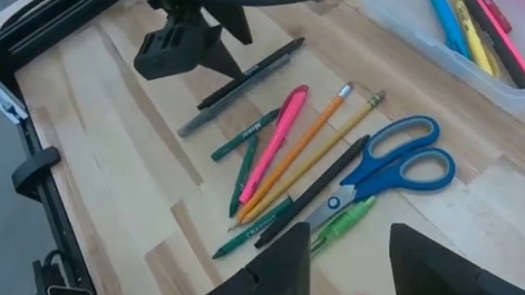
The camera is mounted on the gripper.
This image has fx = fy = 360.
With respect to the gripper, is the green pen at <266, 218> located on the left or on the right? Left
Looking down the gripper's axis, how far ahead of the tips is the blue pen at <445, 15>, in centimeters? 30.6cm
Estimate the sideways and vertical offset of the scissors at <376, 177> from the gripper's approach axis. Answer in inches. 1.6in to the right, 2.3in down
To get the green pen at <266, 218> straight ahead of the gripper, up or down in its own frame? Down
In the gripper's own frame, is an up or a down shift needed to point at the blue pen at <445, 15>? Up
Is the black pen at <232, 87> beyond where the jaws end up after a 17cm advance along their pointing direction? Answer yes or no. Yes
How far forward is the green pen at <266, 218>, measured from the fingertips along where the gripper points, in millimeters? 197mm
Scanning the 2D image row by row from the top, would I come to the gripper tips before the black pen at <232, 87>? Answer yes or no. No
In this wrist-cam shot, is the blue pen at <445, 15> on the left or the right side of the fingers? Right
